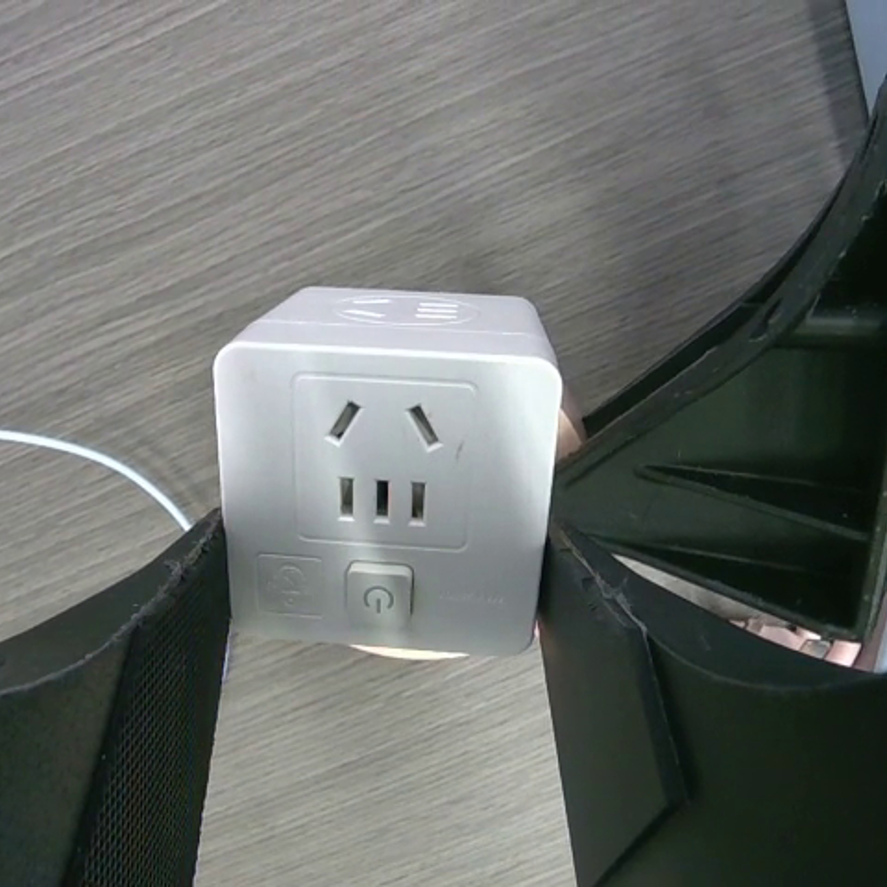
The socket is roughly 0.06 m across.
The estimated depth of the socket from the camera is 0.13 m.
